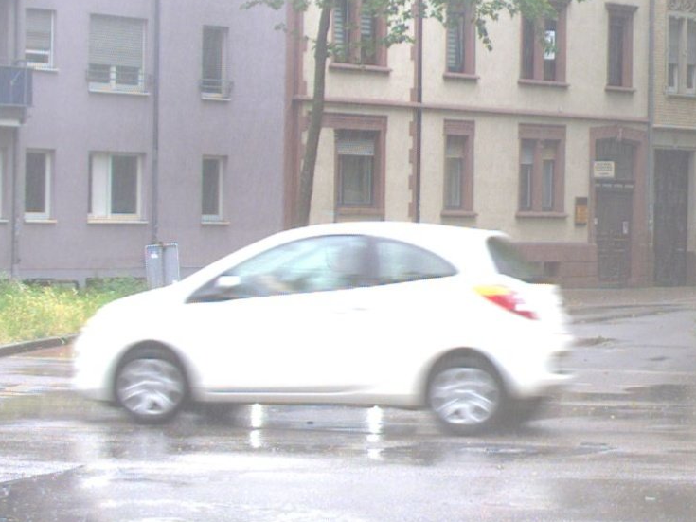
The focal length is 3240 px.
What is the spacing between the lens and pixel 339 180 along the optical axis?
67754 millimetres

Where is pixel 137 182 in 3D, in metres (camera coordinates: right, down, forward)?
(-4.39, -1.64, 68.32)

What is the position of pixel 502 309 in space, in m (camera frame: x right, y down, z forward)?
(1.08, 0.33, 22.61)

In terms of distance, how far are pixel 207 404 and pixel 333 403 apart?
936 mm

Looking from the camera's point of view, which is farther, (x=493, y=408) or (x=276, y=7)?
(x=276, y=7)

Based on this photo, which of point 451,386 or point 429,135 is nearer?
point 451,386

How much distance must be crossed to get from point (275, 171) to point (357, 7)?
620cm

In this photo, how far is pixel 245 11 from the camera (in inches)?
2796

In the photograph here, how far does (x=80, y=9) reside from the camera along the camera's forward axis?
6646cm

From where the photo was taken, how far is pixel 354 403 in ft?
75.3

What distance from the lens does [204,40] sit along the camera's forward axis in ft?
229

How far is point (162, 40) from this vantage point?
6879cm

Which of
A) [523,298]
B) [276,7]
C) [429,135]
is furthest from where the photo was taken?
[429,135]

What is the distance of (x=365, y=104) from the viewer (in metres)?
74.5

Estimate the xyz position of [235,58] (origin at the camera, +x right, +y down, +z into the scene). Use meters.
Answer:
(-2.45, -4.37, 70.69)

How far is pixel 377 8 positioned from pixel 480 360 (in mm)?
53017

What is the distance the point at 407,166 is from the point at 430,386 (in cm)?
5341

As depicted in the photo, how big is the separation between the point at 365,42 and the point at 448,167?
10.1 metres

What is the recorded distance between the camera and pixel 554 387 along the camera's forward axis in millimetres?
22487

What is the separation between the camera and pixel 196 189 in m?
69.6

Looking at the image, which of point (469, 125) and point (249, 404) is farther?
point (469, 125)

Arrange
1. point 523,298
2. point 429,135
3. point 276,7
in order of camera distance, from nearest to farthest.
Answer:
point 523,298, point 276,7, point 429,135

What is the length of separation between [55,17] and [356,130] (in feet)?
34.7
